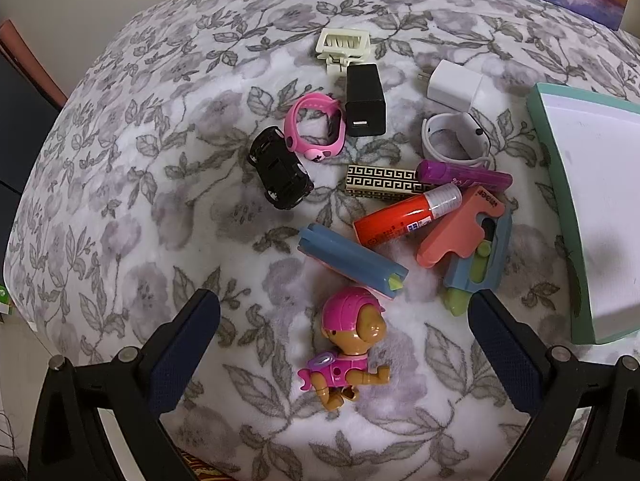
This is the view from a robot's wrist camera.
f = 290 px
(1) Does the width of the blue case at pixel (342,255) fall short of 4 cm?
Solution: yes
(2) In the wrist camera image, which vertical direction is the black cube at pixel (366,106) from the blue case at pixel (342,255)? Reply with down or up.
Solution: up
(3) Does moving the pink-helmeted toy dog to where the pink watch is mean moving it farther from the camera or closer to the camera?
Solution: farther
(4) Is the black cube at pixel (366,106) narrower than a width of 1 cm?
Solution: no
